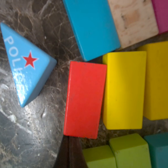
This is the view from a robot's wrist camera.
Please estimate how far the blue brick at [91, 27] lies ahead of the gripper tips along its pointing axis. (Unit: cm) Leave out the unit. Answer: 1.9
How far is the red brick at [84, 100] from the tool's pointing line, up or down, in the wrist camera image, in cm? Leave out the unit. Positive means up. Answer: +4.2
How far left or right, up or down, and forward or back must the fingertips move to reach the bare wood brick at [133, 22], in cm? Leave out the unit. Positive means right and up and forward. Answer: +4.7, +9.5, +2.0
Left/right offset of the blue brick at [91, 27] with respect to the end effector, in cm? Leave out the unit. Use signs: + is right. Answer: +1.6
